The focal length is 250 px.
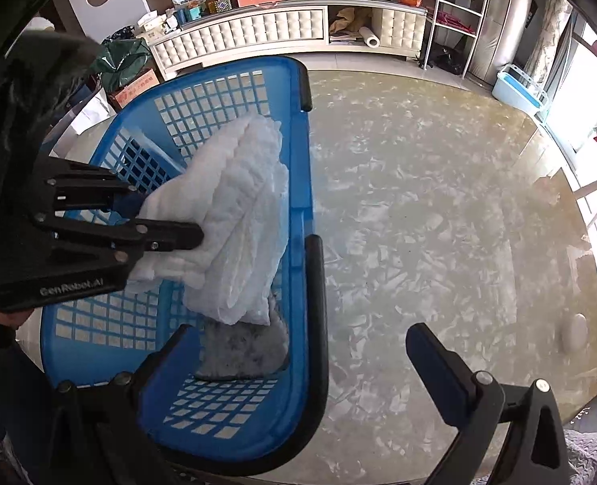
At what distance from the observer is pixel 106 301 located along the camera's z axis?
153mm

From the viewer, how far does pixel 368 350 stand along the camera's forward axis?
0.186 metres

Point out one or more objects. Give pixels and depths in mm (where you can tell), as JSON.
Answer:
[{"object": "grey cloth", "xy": [242, 350], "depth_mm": 180}, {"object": "marble table", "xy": [442, 206], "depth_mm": 233}, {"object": "low white cabinet", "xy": [262, 34]}]

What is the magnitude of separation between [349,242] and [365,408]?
15.1 cm

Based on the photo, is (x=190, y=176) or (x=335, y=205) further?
(x=335, y=205)

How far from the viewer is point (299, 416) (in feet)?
0.243

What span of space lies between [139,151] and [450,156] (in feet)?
1.194

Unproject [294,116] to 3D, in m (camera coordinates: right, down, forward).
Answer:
(-0.003, -0.073, 0.129)

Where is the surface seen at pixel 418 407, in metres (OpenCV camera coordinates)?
(0.105, 0.144, 0.159)

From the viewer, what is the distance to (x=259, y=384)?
159 mm

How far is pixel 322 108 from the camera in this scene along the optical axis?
0.314 meters

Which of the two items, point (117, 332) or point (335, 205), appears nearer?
point (117, 332)

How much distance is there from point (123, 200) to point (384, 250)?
21.8 centimetres

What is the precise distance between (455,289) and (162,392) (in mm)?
240

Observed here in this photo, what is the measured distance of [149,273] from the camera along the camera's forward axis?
13.6 centimetres

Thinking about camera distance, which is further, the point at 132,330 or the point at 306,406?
the point at 132,330

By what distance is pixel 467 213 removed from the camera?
0.228 m

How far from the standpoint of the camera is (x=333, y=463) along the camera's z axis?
14.7cm
